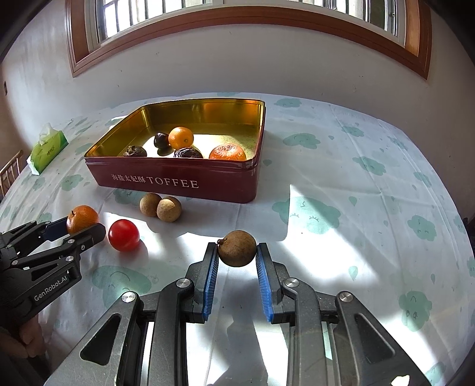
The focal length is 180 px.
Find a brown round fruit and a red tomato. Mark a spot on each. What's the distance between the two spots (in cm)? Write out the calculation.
Brown round fruit: pixel (169, 209), depth ≈ 15.9 cm
Red tomato: pixel (124, 236), depth ≈ 13.7 cm
Difference in the image plane ≈ 4.4 cm
Depth difference = 15.9 − 13.7 = 2.2 cm
Distance = √(difference in the image plane² + depth difference²) = √(4.4² + 2.2²) = 4.9 cm
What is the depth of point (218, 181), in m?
0.17
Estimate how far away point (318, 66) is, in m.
0.41
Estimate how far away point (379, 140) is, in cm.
28.9
